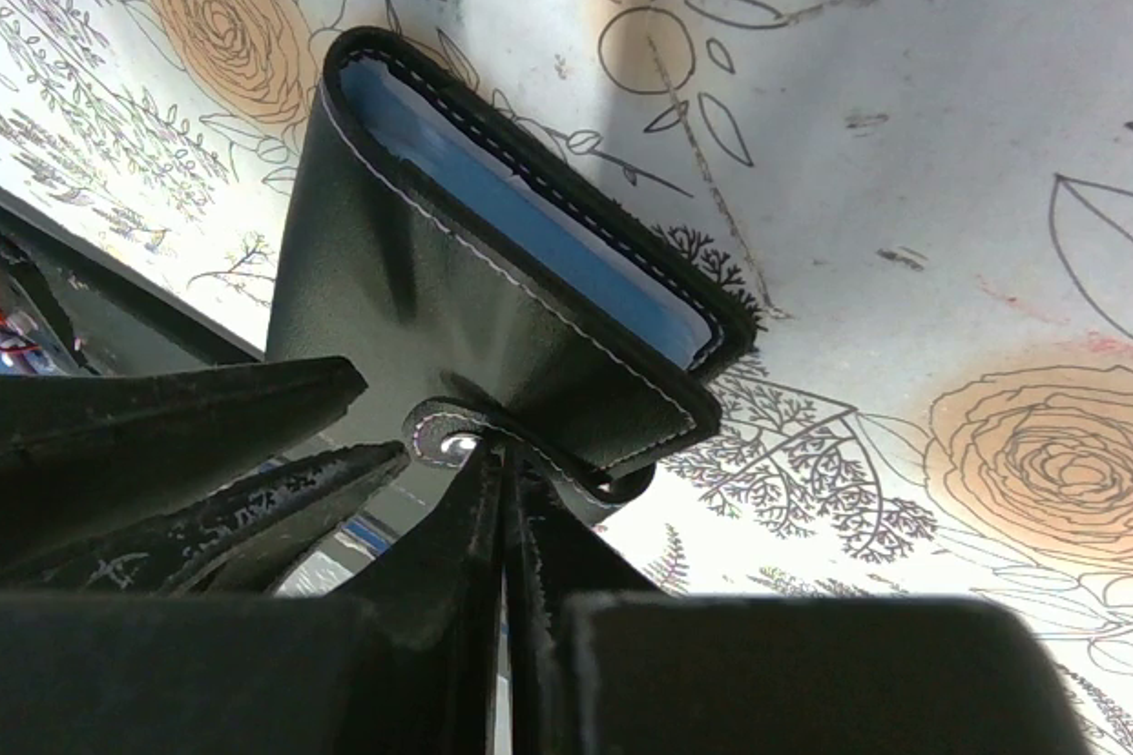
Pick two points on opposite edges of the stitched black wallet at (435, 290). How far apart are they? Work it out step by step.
True size ≈ 7.3 cm
Endpoints: (295, 182), (656, 459)
Size in the image = √((656 - 295)² + (459 - 182)²) = 455 px
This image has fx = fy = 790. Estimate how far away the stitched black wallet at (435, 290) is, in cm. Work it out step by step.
Distance from the camera = focal length × true size / size in the image = 790 × 7.3 / 455 = 12.7 cm
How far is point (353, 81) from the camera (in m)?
0.116
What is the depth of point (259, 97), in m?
0.144
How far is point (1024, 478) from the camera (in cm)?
10.6
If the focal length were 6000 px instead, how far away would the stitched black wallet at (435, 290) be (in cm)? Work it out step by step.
Distance from the camera = focal length × true size / size in the image = 6000 × 7.3 / 455 = 96.3 cm
